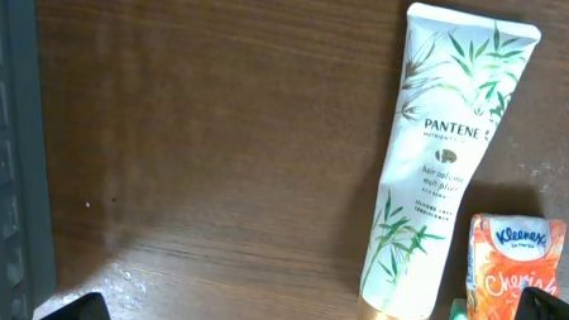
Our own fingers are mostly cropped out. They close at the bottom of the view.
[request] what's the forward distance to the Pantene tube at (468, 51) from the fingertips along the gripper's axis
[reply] Roughly 0.169 m.
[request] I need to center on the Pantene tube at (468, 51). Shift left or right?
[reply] Right.
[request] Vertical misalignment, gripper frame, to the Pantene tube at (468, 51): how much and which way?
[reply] Up 0.029 m.
